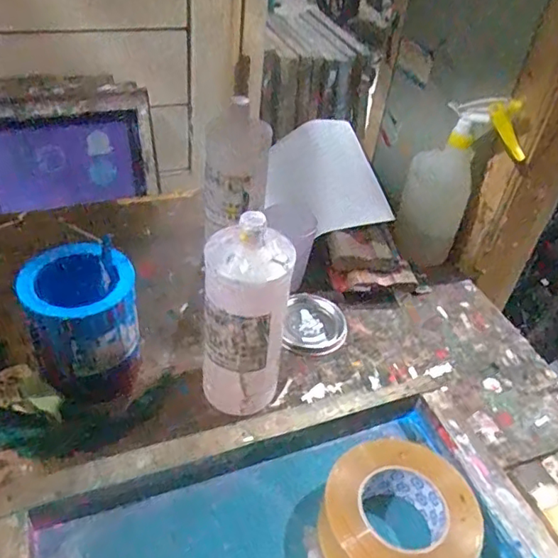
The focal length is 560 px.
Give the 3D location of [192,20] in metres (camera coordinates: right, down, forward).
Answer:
(-0.219, -0.653, 1.402)

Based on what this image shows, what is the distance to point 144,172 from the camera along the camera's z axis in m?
1.501

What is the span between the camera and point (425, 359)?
69.8cm

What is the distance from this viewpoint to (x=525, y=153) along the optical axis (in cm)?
69.3

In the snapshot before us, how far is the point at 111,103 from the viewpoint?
59.03 inches

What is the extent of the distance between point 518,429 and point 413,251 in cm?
27.7

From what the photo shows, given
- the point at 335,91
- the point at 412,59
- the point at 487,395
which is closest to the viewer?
the point at 487,395

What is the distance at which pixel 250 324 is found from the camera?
513 millimetres

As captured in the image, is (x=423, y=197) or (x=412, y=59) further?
(x=412, y=59)

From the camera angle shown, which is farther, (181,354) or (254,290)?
(181,354)

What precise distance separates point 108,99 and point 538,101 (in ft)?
3.771

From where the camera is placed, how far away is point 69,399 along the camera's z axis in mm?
575

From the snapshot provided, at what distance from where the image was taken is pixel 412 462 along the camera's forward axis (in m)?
0.527

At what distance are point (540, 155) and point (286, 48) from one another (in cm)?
111.6

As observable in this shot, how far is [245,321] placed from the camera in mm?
510

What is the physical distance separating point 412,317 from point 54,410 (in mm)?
455

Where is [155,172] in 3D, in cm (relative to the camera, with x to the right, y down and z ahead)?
(-34.3, -29.6, 154.0)

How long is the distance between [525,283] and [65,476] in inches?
41.67

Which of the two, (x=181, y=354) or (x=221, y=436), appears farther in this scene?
(x=181, y=354)

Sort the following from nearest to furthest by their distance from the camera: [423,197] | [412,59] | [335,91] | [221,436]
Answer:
1. [221,436]
2. [423,197]
3. [412,59]
4. [335,91]

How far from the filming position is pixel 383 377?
26.47 inches

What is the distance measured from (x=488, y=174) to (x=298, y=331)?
0.325 metres

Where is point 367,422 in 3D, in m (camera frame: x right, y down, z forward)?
(0.095, 0.154, 0.598)
